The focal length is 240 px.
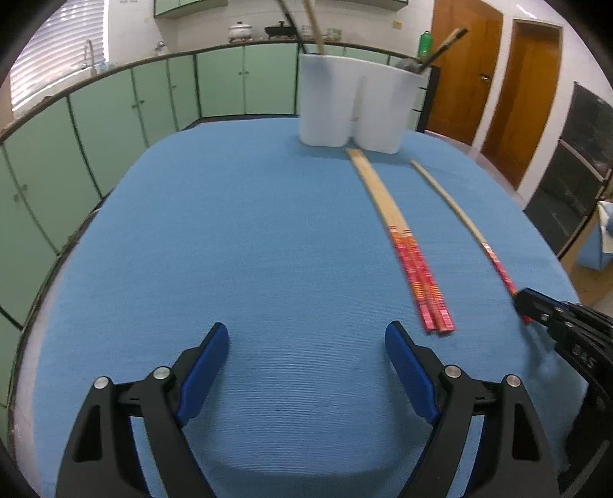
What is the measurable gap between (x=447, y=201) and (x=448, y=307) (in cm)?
14.1

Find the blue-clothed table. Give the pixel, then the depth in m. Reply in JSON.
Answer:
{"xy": [238, 245], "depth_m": 0.163}

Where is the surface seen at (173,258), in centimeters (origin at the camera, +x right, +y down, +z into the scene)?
(-9.6, -0.1, 15.1)

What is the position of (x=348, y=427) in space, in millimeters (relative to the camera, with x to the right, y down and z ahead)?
(21, 82, 93)

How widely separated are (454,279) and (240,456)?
18.2 centimetres

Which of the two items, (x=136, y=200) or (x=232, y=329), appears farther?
(x=136, y=200)

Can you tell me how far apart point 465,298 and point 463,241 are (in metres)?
0.067

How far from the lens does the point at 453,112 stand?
1.855m

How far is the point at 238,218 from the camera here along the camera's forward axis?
18.1cm

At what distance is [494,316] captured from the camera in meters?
0.133

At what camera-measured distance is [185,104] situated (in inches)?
58.66

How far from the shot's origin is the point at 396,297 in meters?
0.143

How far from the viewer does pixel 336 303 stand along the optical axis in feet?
0.455

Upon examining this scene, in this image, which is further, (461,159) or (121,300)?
(461,159)

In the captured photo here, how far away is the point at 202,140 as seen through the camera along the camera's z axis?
291 millimetres

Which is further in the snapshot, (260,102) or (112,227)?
(260,102)

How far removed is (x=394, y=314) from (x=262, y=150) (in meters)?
0.238

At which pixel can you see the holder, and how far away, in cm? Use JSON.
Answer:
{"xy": [353, 104], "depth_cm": 23.3}

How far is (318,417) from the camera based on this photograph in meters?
0.096

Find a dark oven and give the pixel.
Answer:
(575, 161)
